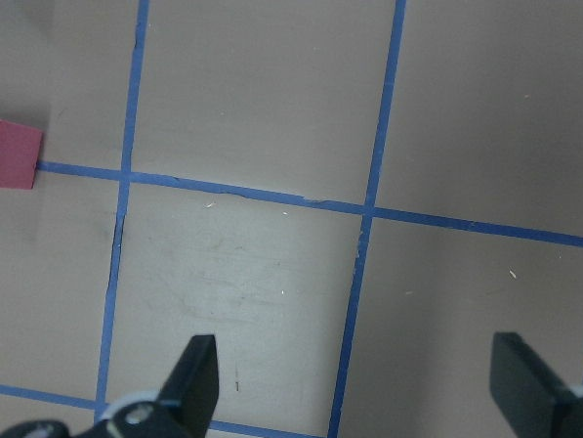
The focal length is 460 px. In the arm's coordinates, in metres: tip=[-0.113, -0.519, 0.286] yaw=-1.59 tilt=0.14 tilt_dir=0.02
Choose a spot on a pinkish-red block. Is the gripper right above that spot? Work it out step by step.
Pinkish-red block: pixel (20, 141)
Going straight down, the gripper lands at: (341, 254)
Error right in the image ≈ -0.294 m
Error up in the image ≈ 0.110 m
Image right, in the arm's axes = (cos(yaw), sin(yaw)) = (cos(-1.59), sin(-1.59)) = (-0.019, -1.000)
Image up, in the arm's axes = (-sin(yaw), cos(yaw)) = (1.000, -0.019)
Move = error right * image right + error up * image up = -0.294 * (-0.019, -1.000) + 0.110 * (1.000, -0.019) = (0.116, 0.292) m
New position = tip + move = (-0.113, -0.519) + (0.116, 0.292) = (0.003, -0.227) m
Length of the move = sqrt(0.116^2 + 0.292^2) = 0.314 m
Lined up (within 0.02 m)? 0.314 >= 0.02, so no
